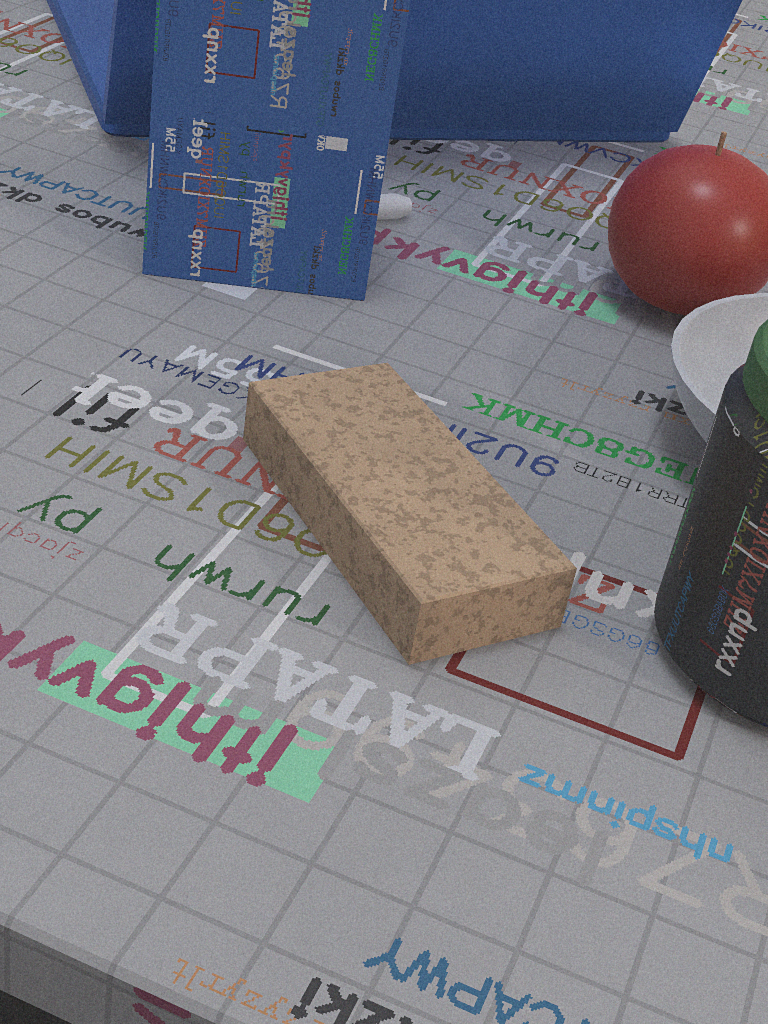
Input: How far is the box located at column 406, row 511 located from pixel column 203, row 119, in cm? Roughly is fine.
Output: 21
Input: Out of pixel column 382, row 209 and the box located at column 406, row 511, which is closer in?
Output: box located at column 406, row 511
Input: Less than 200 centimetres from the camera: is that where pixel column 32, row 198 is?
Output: Yes
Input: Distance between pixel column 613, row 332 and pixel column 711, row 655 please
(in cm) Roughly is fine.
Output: 24
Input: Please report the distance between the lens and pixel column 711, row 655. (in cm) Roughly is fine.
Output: 45
